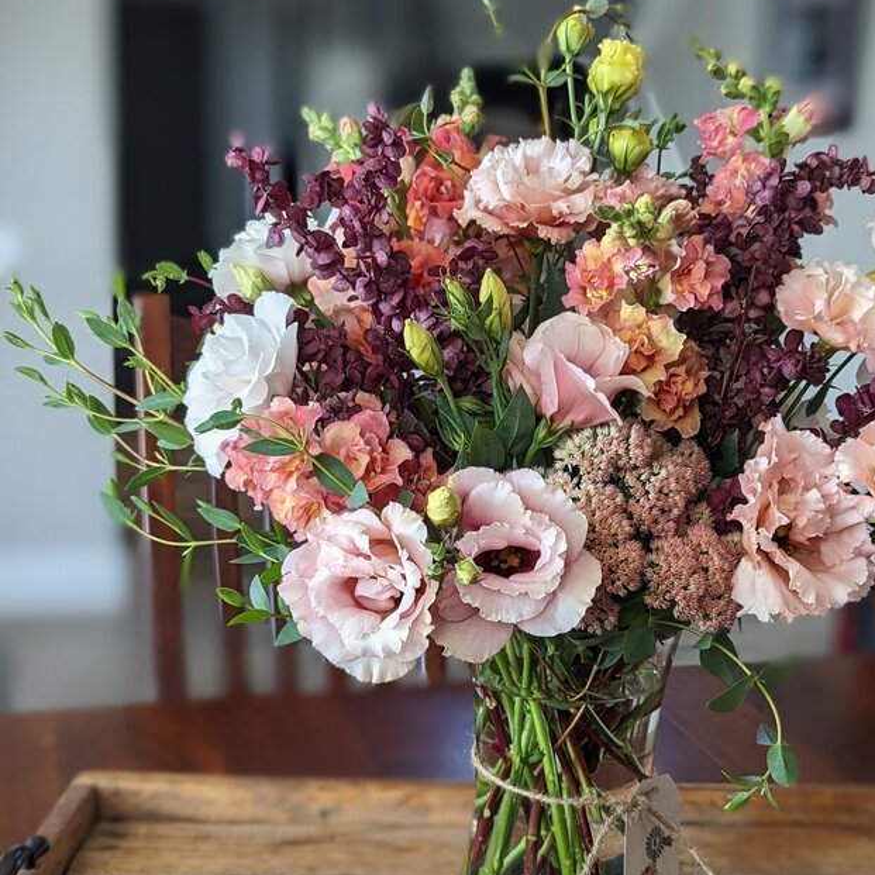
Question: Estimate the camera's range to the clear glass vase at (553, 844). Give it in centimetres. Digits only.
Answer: 110.9

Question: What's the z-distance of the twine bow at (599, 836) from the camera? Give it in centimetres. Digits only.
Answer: 108.5

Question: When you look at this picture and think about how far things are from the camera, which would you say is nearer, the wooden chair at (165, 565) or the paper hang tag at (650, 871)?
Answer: paper hang tag

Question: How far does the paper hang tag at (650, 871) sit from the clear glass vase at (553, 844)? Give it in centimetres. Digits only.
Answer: 5.2

